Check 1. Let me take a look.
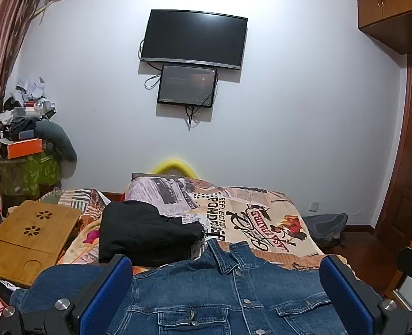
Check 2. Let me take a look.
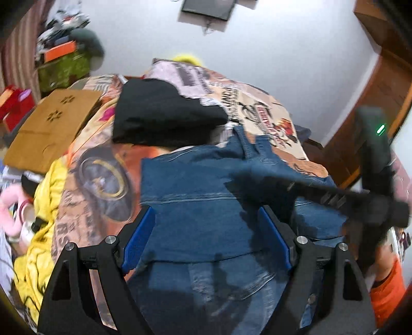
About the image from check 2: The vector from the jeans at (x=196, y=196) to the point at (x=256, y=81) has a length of 152.1 centimetres.
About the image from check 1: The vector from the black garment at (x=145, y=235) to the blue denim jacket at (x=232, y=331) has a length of 30.5 centimetres.
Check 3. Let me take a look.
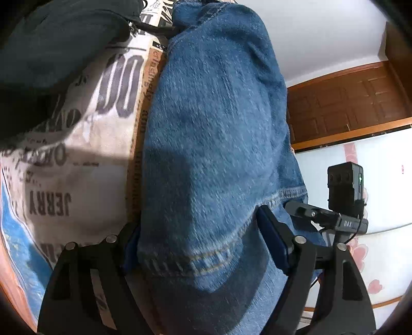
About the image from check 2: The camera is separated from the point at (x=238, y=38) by 104.5 centimetres.
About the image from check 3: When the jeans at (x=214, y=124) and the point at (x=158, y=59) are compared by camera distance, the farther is the point at (x=158, y=59).
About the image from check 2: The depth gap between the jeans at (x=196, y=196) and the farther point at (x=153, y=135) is 6.5 centimetres.
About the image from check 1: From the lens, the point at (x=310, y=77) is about 161.2 centimetres away.
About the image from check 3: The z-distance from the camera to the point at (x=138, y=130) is 10.6 centimetres.
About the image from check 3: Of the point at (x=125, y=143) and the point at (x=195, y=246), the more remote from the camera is the point at (x=125, y=143).
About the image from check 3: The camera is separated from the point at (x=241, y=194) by 8.5 centimetres.
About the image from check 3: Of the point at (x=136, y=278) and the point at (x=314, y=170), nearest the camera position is the point at (x=136, y=278).
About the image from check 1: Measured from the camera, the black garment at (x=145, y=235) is 51.3 centimetres away.
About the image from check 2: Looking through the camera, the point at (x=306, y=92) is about 140.5 centimetres away.
